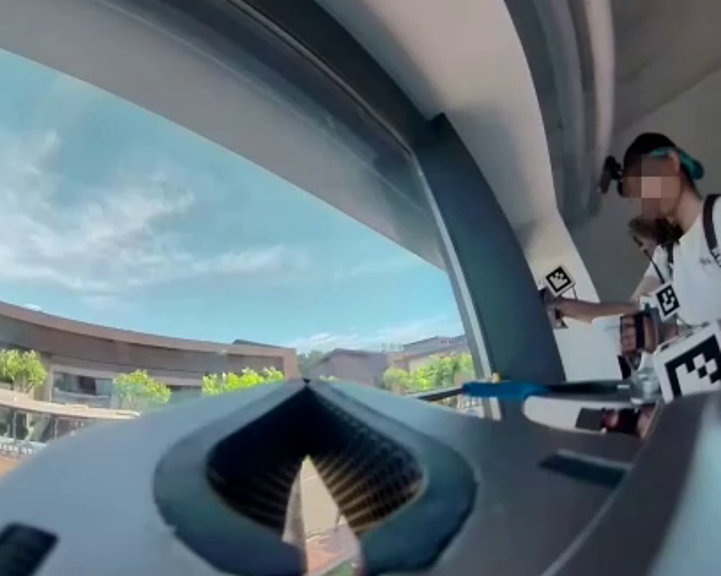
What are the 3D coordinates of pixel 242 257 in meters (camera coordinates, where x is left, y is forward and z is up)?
(0.181, 0.384, 0.046)

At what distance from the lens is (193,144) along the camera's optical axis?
1.032ft

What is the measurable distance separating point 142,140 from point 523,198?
134.4 centimetres

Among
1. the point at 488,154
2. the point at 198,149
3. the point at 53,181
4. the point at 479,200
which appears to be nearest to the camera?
the point at 53,181

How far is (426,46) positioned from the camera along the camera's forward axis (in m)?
0.435

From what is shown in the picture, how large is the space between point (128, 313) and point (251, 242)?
211 mm

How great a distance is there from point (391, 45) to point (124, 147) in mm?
536

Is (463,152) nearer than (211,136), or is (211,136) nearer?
(211,136)

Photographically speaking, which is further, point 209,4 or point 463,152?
point 463,152

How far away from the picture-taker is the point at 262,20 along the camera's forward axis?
280 mm

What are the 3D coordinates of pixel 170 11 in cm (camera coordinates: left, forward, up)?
(28.2, 21.6, 44.6)

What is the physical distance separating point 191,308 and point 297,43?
1.564 ft

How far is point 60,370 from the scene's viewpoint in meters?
0.192

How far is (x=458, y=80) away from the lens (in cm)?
52.5

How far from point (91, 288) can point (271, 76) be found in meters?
0.476

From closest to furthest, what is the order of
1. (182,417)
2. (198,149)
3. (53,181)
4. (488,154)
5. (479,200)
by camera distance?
(182,417), (53,181), (198,149), (479,200), (488,154)

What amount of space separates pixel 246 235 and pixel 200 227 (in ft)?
0.248

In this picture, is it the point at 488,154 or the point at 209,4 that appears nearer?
the point at 209,4

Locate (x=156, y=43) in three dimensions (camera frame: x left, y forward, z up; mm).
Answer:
(308, 234, 392)

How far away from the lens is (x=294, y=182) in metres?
0.458

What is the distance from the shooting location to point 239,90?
360 mm

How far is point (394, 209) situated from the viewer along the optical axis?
2.201 ft

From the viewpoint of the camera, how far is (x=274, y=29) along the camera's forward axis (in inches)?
11.84
